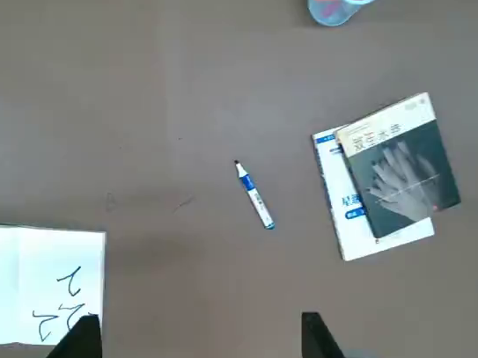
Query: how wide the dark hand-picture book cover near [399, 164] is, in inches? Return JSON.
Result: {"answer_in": 6.4}
